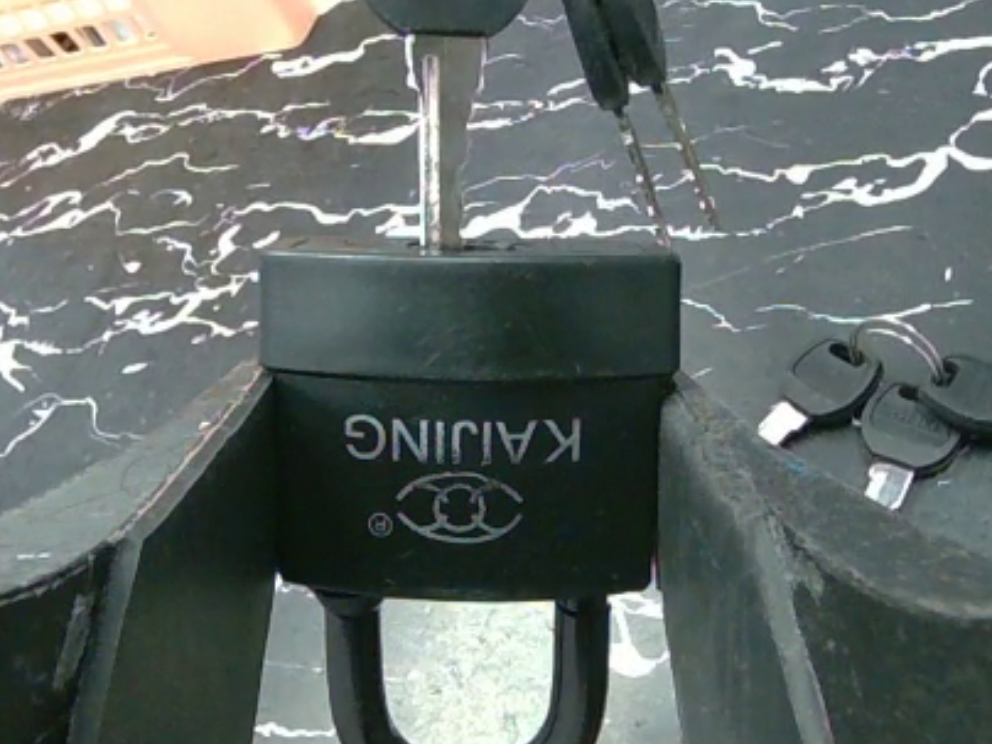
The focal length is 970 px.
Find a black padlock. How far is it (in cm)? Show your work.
Location: (467, 399)
Edges: (281, 531), (654, 531)
Span in the image = 654 - 281 = 373 px
Physical span ≈ 5.0 cm
Depth = focal length * physical span / span in the image = 970 * 5.0 / 373 = 13.0 cm
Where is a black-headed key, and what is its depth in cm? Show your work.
Location: (909, 443)
Edges: (863, 411), (926, 477)
Span in the image = sqrt((926 - 863)^2 + (477 - 411)^2) = 91 px
Physical span ≈ 2.0 cm
Depth = focal length * physical span / span in the image = 970 * 2.0 / 91 = 21.3 cm
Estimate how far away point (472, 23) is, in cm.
13.0
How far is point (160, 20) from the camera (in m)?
0.475
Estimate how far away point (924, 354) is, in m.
0.222
